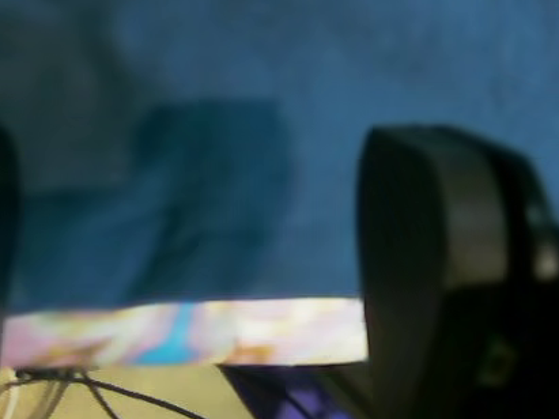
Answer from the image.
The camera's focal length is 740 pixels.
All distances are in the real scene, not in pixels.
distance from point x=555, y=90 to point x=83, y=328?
12.3 cm

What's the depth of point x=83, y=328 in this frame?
14.1 cm

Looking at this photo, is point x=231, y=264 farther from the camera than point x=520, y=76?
No

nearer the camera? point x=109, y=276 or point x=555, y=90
Point x=109, y=276

